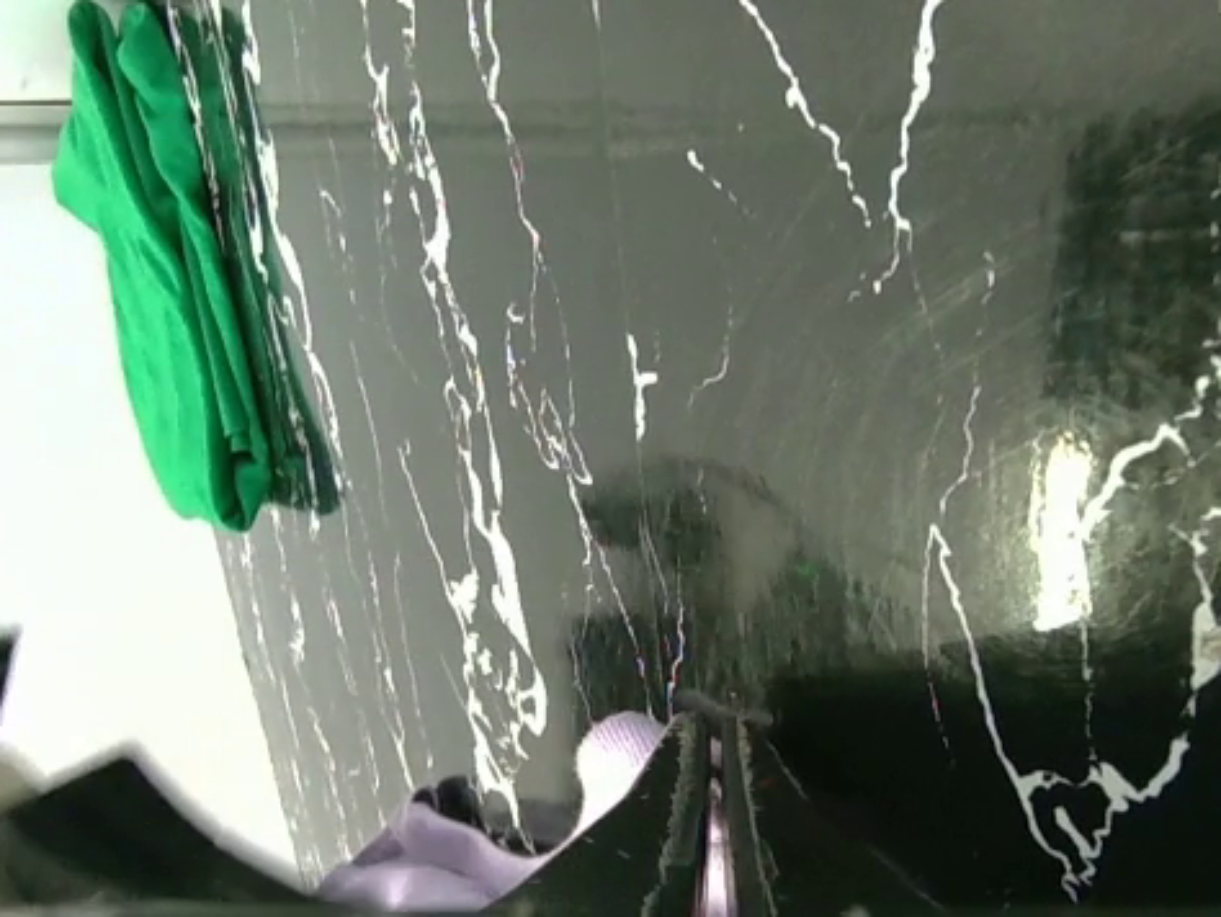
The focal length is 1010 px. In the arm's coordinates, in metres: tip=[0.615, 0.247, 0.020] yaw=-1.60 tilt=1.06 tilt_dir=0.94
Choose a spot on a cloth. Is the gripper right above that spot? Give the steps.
Cloth: pixel (130, 179)
Going straight down, the gripper lands at: (715, 734)
Offset right in the picture ≈ -0.379 m
Offset up in the picture ≈ 0.094 m
Picture right, in the arm's axes = (cos(yaw), sin(yaw)) = (cos(-1.60), sin(-1.60)) = (-0.029, -1.000)
Picture up, in the arm's axes = (-sin(yaw), cos(yaw)) = (1.000, -0.029)
Move = offset right × picture right + offset up × picture up = -0.379 × (-0.029, -1.000) + 0.094 × (1.000, -0.029) = (0.105, 0.376) m
New position = tip + move = (0.615, 0.247) + (0.105, 0.376) = (0.720, 0.623) m
Length of the move = √(0.105² + 0.376²) = 0.390 m
Lined up (within 0.02 m)? 0.390 ≥ 0.02, so no
